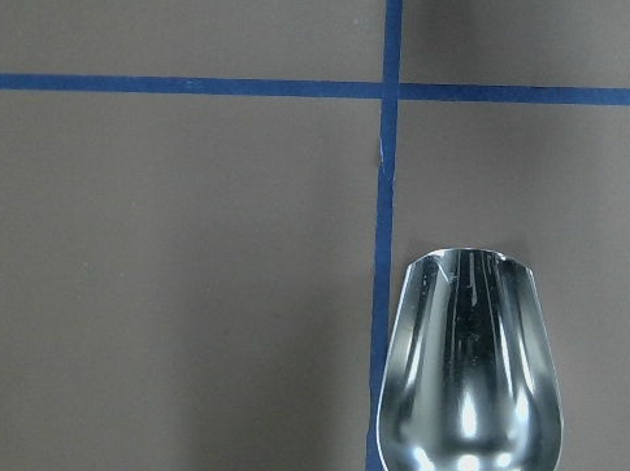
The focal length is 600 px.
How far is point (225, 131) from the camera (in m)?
0.367
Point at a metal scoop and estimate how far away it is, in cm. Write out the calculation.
Pixel: (470, 391)
Opposite edges: (377, 410), (560, 410)
Size in the image = 560 - 377 = 183 px
Physical size ≈ 10.3 cm
Depth = focal length · physical size / size in the image = 600 · 10.3 / 183 = 33.8 cm
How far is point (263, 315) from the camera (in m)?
0.362
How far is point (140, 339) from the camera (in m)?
0.364
